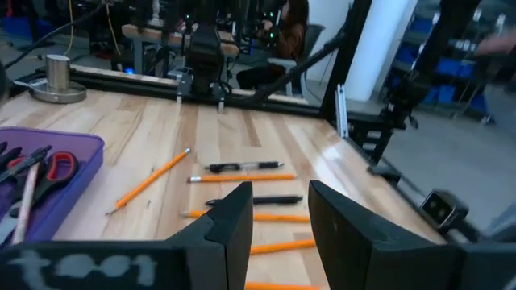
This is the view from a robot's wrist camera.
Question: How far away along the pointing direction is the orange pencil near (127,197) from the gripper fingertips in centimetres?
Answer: 18.7

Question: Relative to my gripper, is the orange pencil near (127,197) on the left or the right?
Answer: left

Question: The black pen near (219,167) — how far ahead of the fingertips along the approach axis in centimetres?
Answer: 29.2

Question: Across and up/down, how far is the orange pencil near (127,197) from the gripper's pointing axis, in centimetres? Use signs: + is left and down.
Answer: (17.6, 11.5)

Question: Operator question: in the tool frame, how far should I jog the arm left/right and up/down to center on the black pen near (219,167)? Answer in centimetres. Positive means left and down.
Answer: (7.6, 12.1)

